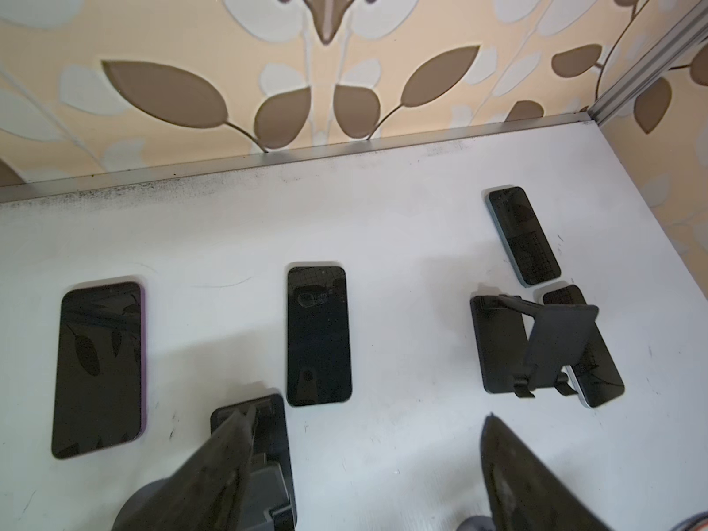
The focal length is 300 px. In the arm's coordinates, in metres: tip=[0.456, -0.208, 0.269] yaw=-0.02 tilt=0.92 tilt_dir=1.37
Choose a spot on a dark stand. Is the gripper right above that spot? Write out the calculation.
Dark stand: pixel (557, 349)
Where the gripper would land: (313, 416)
Offset right in the picture ≈ 0.234 m
Offset up in the picture ≈ 0.058 m
Picture right, in the arm's axes = (cos(yaw), sin(yaw)) = (cos(-0.02), sin(-0.02)) = (1.000, -0.020)
Picture up, in the arm's axes = (-sin(yaw), cos(yaw)) = (0.020, 1.000)
Move = offset right × picture right + offset up × picture up = 0.234 × (1.000, -0.020) + 0.058 × (0.020, 1.000) = (0.235, 0.053) m
New position = tip + move = (0.456, -0.208) + (0.235, 0.053) = (0.691, -0.155) m
Distance to move = √(0.235² + 0.053²) = 0.241 m
Lined up (within 0.02 m)? 0.241 ≥ 0.02, so no
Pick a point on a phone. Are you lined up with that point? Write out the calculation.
Phone: pixel (100, 338)
Where the gripper would land: (313, 416)
Offset right in the picture ≈ -0.214 m
Offset up in the picture ≈ 0.067 m
Picture right, in the arm's axes = (cos(yaw), sin(yaw)) = (cos(-0.02), sin(-0.02)) = (1.000, -0.020)
Picture up, in the arm's axes = (-sin(yaw), cos(yaw)) = (0.020, 1.000)
Move = offset right × picture right + offset up × picture up = -0.214 × (1.000, -0.020) + 0.067 × (0.020, 1.000) = (-0.213, 0.071) m
New position = tip + move = (0.456, -0.208) + (-0.213, 0.071) = (0.243, -0.137) m
Distance to move = √((-0.213)² + 0.071²) = 0.225 m
Lined up (within 0.02 m)? 0.225 ≥ 0.02, so no
